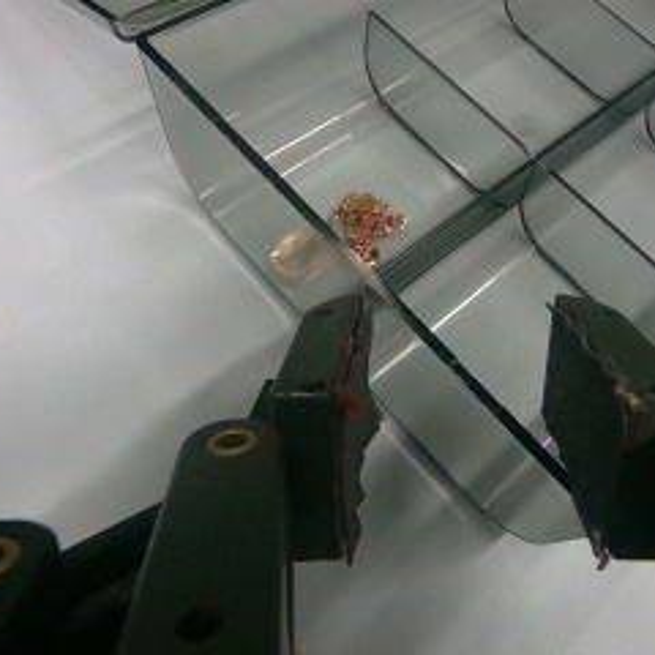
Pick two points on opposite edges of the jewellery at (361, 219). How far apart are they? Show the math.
Actual size ≈ 1.4 cm
Edges: (340, 202), (380, 235)
Size in the image = √((380 − 340)² + (235 − 202)²) = 52 px
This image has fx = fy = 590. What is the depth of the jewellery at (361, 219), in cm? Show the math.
Distance = focal length × actual size ÷ size in the image = 590 × 1.4 ÷ 52 = 15.9 cm
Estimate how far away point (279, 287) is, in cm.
14.2
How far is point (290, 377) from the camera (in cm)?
7.6
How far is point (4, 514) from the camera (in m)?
0.116
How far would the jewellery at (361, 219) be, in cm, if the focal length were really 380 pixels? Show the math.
Distance = focal length × actual size ÷ size in the image = 380 × 1.4 ÷ 52 = 10.2 cm
